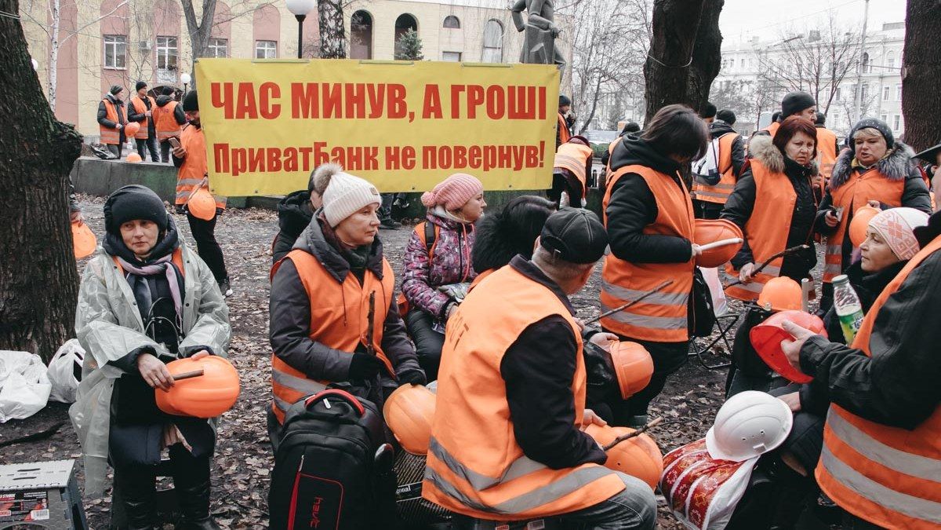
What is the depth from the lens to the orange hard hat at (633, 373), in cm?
374.4
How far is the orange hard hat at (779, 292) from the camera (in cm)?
477.0
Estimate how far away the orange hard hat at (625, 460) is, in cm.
321.5
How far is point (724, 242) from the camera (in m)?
4.555
